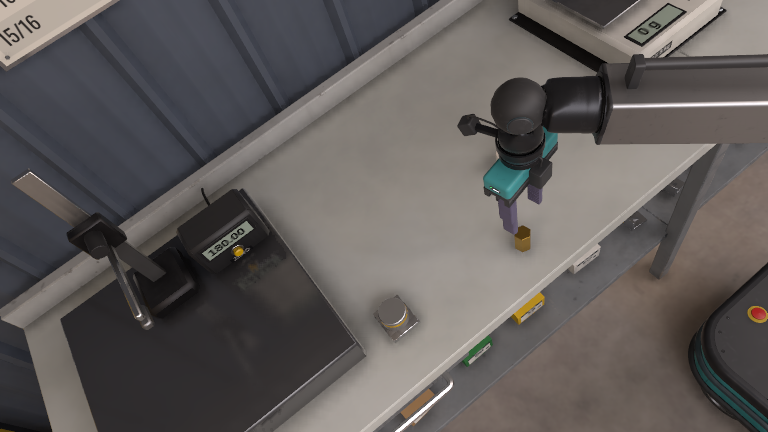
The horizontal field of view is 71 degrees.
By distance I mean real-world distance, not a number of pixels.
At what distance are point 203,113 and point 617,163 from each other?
0.907 meters

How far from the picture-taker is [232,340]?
975mm

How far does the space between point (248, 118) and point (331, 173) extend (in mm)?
277

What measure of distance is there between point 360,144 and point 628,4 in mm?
649

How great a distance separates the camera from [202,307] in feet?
3.370

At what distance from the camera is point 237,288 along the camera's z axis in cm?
103.0

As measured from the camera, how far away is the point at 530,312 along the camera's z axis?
5.055ft

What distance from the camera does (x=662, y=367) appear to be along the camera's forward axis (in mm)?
1670

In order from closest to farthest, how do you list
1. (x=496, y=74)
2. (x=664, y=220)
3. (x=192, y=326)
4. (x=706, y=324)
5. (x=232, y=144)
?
(x=192, y=326) < (x=496, y=74) < (x=232, y=144) < (x=706, y=324) < (x=664, y=220)

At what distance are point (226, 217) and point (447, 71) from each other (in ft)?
2.107

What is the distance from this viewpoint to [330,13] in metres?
1.263

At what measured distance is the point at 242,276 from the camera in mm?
1042

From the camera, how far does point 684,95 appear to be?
25.00 inches

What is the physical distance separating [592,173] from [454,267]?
13.13 inches

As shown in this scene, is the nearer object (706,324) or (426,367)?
(426,367)

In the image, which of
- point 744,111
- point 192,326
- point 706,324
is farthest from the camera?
point 706,324

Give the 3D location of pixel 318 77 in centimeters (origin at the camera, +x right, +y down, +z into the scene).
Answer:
(-16.8, -35.5, 136.8)

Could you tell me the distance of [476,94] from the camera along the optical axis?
4.049 feet

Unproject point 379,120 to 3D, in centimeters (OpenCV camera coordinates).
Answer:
(-1.1, -22.6, 126.4)

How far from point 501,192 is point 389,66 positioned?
0.680 m

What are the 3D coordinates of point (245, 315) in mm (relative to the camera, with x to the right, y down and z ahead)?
(-258, 185, 995)

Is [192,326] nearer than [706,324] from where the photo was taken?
Yes
